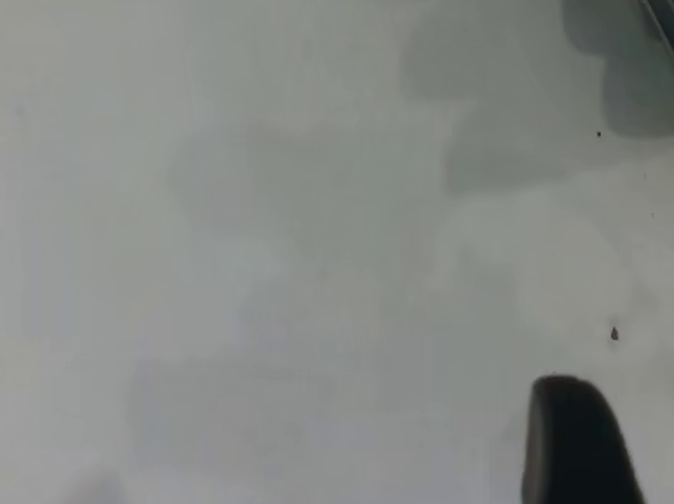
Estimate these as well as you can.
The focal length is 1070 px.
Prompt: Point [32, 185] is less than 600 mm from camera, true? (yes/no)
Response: yes

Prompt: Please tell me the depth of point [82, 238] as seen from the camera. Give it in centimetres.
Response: It's roughly 29.3 cm from the lens.

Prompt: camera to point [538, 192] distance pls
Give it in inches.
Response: Looks like 15.4 in.

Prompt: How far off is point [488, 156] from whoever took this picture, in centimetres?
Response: Looks like 38.2 cm.

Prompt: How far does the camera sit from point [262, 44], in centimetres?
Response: 34.2 cm from the camera.

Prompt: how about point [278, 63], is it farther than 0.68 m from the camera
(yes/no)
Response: no

